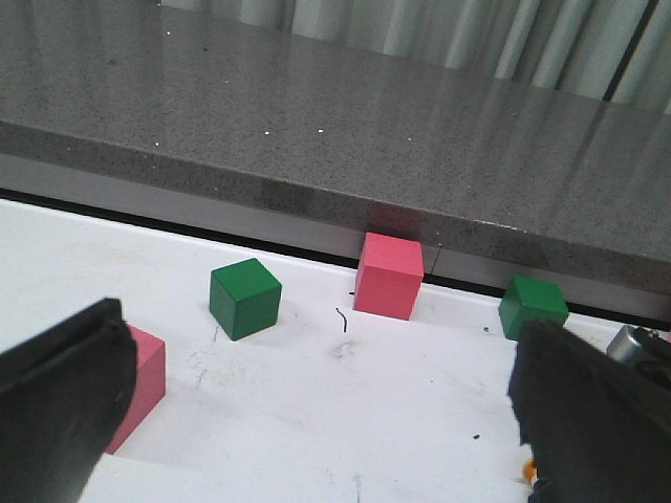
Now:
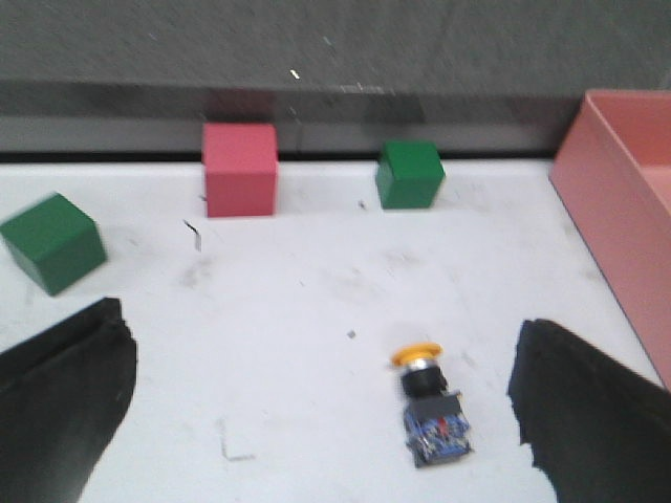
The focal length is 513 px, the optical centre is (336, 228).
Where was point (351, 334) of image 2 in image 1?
[476, 437]
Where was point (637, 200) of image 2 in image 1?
out of view
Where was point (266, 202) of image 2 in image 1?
[406, 305]
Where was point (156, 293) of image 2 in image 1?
[309, 358]
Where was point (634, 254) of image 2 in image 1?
out of view
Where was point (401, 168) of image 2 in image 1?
[527, 296]
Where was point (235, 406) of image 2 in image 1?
[371, 467]
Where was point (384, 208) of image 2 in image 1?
[506, 336]
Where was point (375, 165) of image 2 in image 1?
[500, 299]
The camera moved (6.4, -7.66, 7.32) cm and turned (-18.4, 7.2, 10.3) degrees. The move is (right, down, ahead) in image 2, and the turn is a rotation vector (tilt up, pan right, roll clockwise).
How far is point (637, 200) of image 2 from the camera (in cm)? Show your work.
Match in image 1: out of view, so can't triangulate
Depth by eye ≈ 41.8 cm
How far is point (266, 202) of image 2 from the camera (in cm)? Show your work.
Match in image 1: (406, 305)
Lens distortion: small
Without the rotation = (406, 305) rotated by (18.4, -7.2, -10.3) degrees = (339, 132)
Parallax in x = 339 - 266 = 73 px
Pixels from centre = 339 - 336 = 3 px
Depth = (focal length × move right - pixels from centre × move ahead) / parallax = (513 × 6.4 - 3 × 7.32) / 73 = (3283.2 - 21.96) / 73 = 3261.24 / 73 = 44.7 cm
